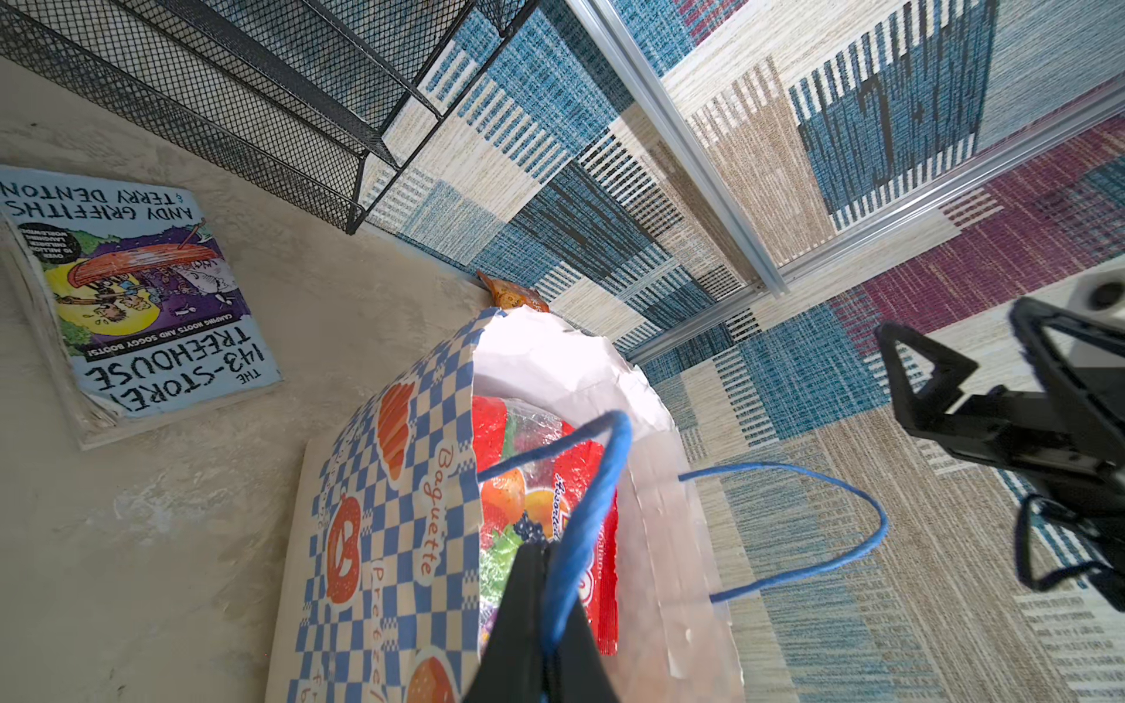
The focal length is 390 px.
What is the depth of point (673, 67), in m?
0.48
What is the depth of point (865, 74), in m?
0.52
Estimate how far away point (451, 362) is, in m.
0.21
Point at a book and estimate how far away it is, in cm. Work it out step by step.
Position in the image: (154, 347)
Endpoints: (85, 177), (182, 416)
Apparent span = √((182 - 85)² + (416 - 177)²) = 258 px
True span ≈ 20.1 cm
Distance = focal length · true span / apparent span = 390 · 20.1 / 258 = 30.4 cm
